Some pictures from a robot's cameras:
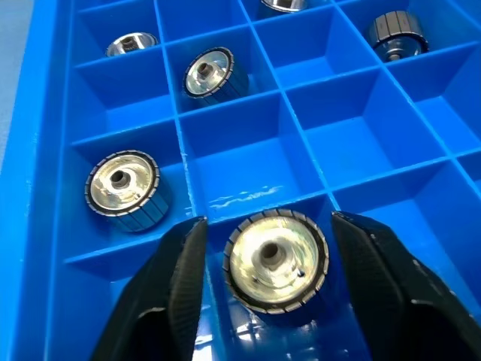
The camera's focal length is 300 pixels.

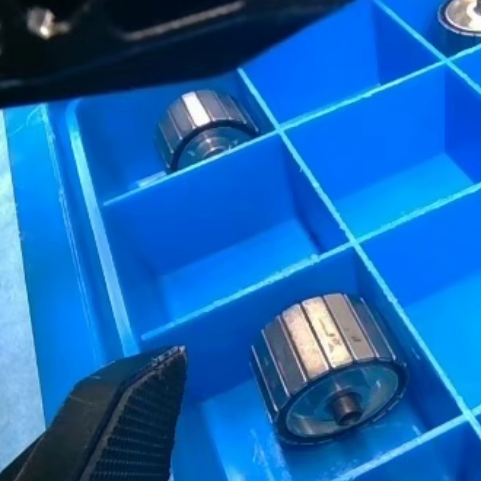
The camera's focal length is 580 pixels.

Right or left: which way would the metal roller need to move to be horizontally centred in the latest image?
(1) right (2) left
2
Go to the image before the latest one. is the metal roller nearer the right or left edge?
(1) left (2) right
1
